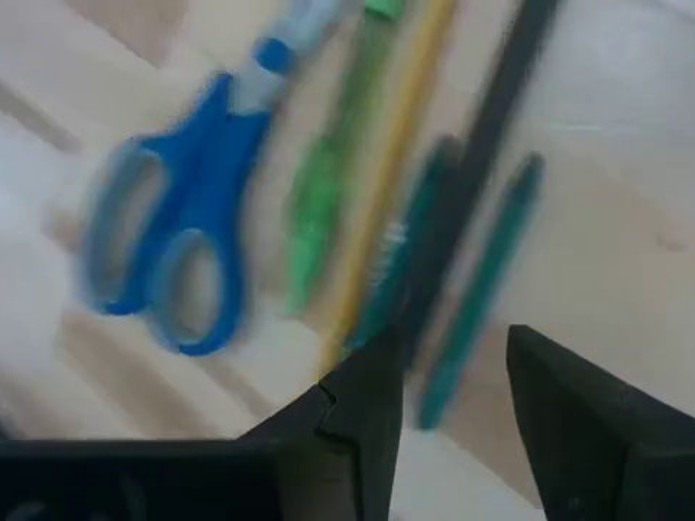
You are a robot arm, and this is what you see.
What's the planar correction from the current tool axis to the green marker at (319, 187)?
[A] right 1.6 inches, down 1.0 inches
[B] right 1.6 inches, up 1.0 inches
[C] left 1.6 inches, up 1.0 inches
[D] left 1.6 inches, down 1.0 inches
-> C
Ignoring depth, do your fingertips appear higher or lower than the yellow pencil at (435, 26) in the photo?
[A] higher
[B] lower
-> B
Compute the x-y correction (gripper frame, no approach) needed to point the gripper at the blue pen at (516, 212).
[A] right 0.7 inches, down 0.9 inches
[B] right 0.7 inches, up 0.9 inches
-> B
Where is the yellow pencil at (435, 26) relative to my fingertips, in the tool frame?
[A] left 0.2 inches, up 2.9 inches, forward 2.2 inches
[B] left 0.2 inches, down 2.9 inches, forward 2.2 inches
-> A
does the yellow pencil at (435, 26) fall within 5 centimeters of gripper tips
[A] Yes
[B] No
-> B
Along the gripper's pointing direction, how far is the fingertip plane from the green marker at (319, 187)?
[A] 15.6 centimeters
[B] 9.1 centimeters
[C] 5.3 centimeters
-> C
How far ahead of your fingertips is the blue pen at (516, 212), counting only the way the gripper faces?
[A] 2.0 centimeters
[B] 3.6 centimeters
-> B
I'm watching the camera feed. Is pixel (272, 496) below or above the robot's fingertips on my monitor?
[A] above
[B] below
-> B
